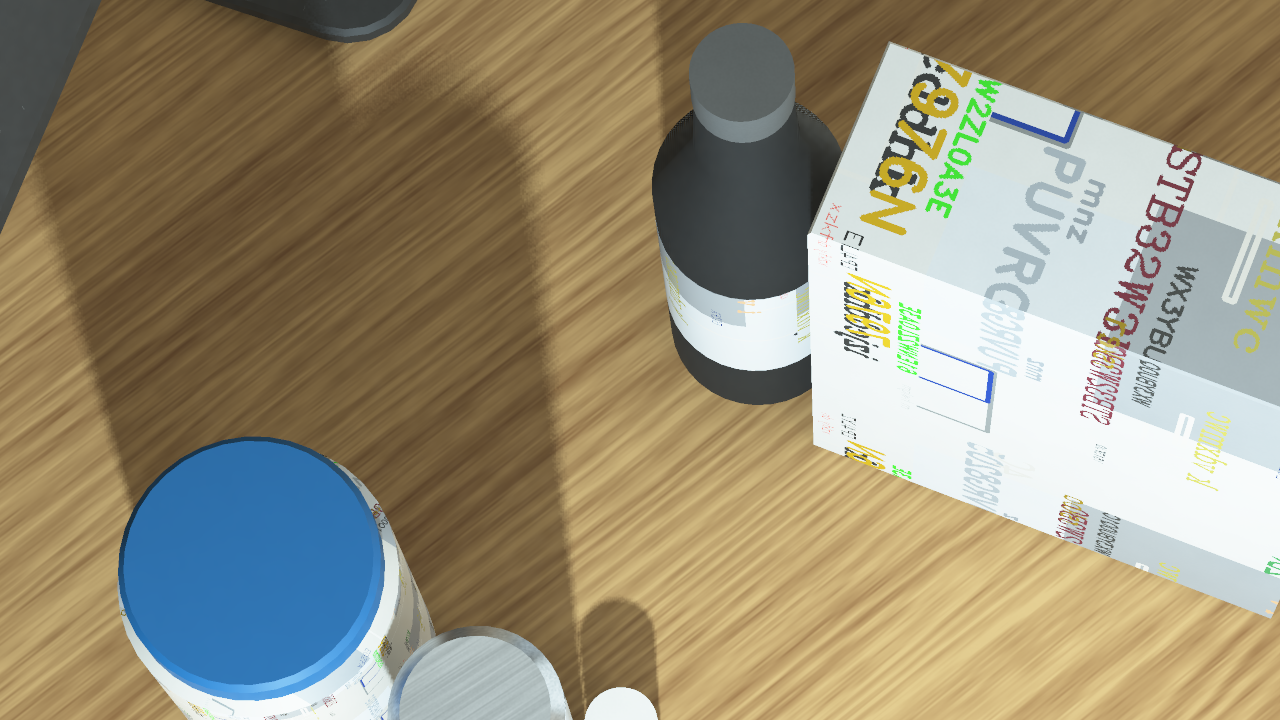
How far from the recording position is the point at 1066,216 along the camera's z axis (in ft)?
3.569

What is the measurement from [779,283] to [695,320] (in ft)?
0.198

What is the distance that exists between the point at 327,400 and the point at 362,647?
0.173 m

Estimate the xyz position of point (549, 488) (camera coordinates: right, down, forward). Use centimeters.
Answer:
(-3.0, 4.3, 129.9)

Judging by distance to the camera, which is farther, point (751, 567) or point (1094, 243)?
point (751, 567)

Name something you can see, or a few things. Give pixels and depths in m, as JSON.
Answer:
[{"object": "jar", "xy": [268, 586], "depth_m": 1.147}]

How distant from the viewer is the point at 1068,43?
133.6 cm

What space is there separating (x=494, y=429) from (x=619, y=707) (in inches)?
4.50

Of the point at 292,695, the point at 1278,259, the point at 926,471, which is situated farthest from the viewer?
the point at 926,471

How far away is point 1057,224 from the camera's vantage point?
3.568 ft

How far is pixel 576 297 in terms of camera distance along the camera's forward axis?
51.90 inches

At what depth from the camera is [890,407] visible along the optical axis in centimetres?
122.0

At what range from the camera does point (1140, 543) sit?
1.251 m

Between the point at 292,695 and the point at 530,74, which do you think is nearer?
the point at 292,695

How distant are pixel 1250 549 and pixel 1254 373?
148mm

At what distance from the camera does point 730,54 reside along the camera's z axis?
109.4cm

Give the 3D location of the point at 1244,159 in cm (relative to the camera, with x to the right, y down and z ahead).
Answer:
(20.7, -6.9, 132.1)

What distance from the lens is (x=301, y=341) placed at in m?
1.319
